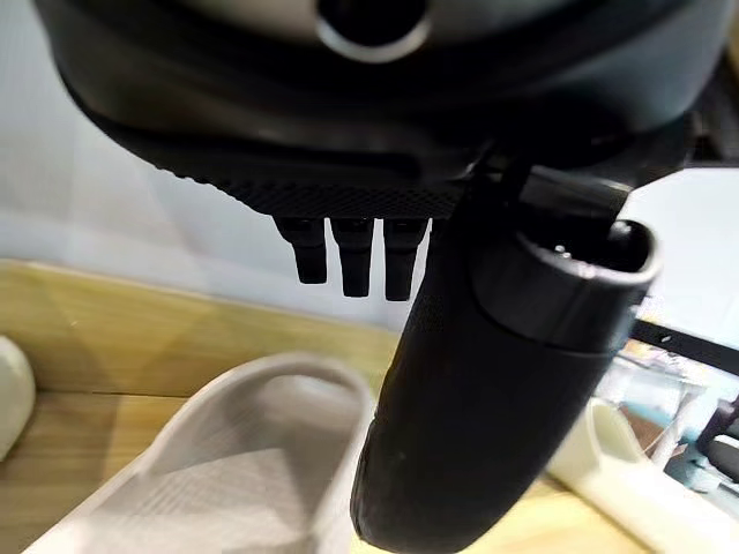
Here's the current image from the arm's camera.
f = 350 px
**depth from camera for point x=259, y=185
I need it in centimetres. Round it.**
7 cm

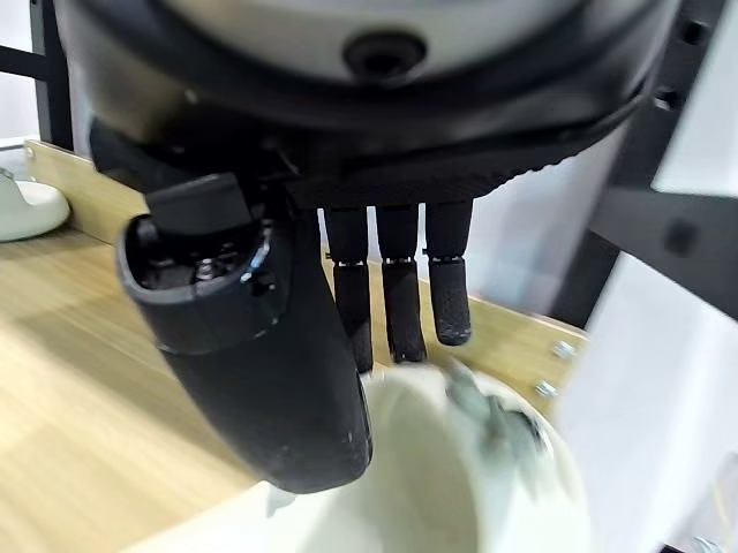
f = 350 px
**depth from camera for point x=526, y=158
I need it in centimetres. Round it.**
6 cm

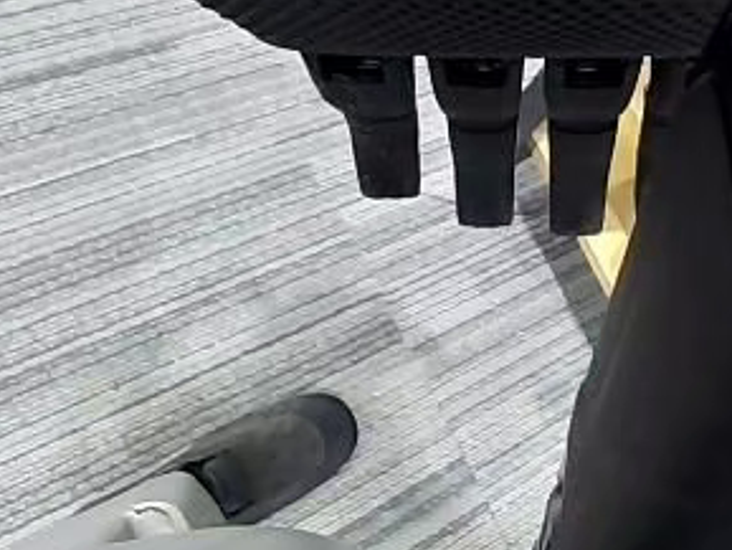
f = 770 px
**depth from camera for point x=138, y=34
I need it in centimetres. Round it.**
60 cm

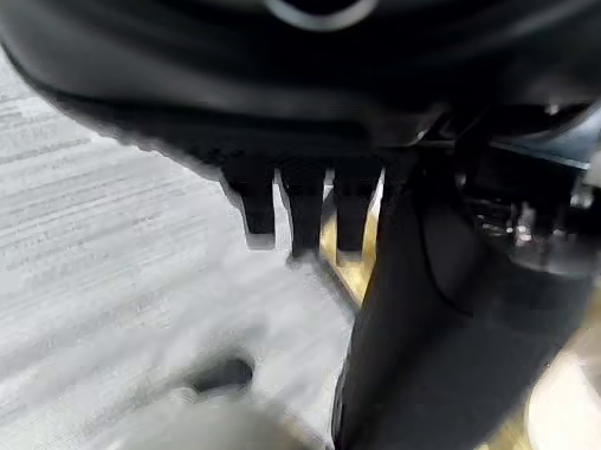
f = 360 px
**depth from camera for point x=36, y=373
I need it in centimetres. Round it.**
52 cm

